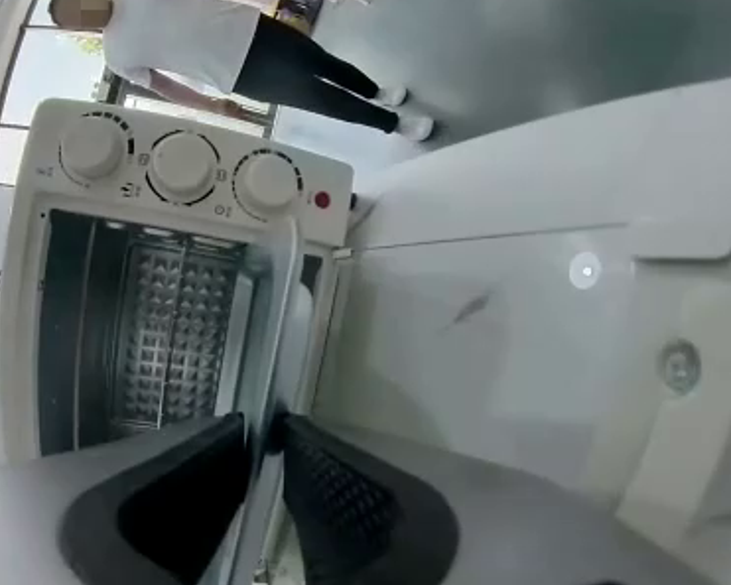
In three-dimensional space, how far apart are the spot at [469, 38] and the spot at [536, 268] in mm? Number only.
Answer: 1544
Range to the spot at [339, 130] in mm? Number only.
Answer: 2128
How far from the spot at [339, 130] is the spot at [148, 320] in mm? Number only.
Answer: 2181
